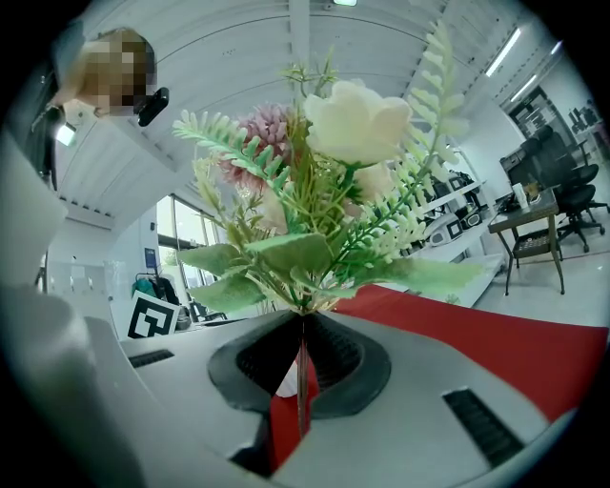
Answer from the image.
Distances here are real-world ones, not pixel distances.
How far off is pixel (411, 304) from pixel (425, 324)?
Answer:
109 mm
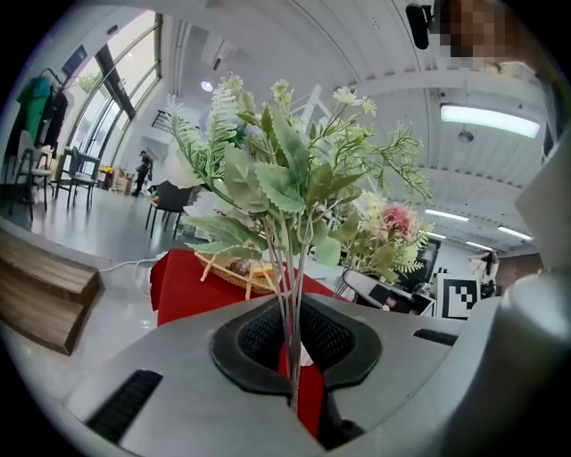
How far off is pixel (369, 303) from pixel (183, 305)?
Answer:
336 mm
